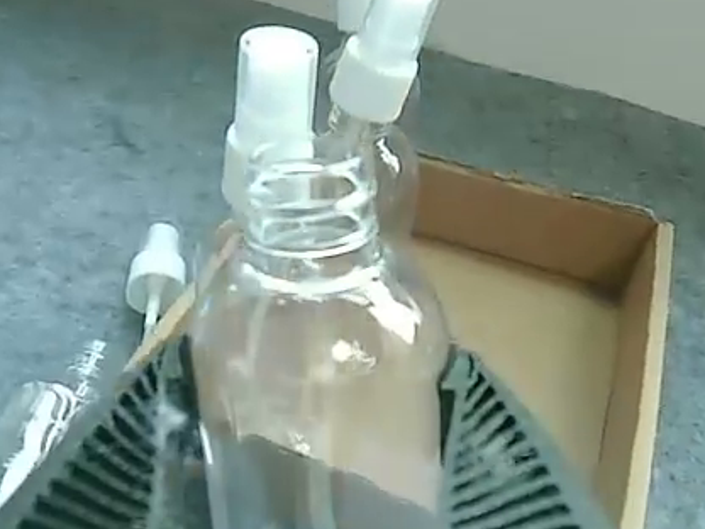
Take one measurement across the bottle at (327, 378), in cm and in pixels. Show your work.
Real span ~ 3.7 cm
Edges: (196, 380), (438, 377)
Apparent span = sqrt((438 - 196)**2 + (380 - 377)**2) = 242 px
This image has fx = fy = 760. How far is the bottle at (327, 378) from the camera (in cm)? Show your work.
Depth = focal length * real span / apparent span = 760 * 3.7 / 242 = 11.6 cm
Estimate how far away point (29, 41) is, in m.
0.47
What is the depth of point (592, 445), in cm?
26.6
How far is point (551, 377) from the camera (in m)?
0.29
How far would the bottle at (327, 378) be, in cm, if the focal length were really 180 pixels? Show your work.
Depth = focal length * real span / apparent span = 180 * 3.7 / 242 = 2.8 cm
